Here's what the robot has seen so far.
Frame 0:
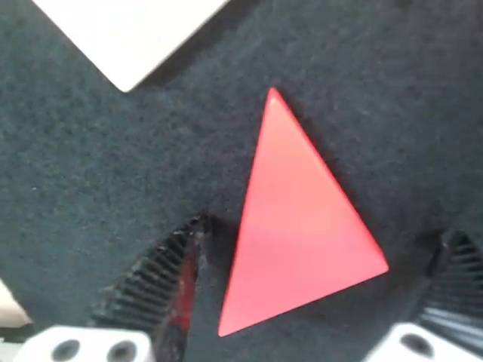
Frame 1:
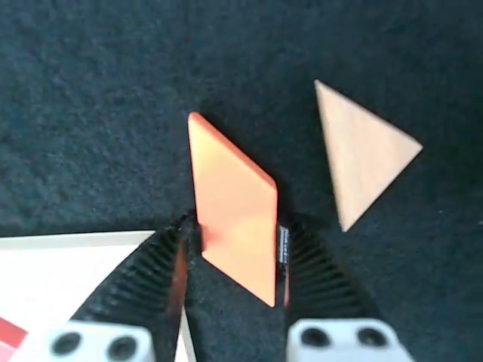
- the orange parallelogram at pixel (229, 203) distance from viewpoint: 4 inches
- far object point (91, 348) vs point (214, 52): point (214, 52)
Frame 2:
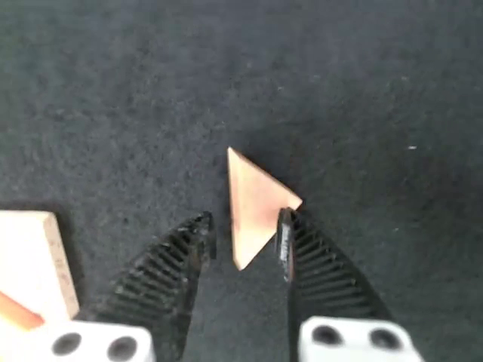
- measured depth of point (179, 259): 4 inches
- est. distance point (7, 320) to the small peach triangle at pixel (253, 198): 5 inches
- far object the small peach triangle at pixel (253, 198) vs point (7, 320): point (7, 320)
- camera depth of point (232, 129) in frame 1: 4 inches
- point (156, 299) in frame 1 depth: 3 inches
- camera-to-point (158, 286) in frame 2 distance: 4 inches
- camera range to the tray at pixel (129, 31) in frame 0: 3 inches
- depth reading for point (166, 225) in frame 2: 5 inches
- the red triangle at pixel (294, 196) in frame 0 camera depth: 4 inches
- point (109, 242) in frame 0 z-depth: 5 inches
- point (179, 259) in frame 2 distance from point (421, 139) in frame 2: 3 inches
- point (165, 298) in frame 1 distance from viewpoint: 3 inches
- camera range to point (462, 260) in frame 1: 5 inches
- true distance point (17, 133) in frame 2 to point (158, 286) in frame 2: 3 inches
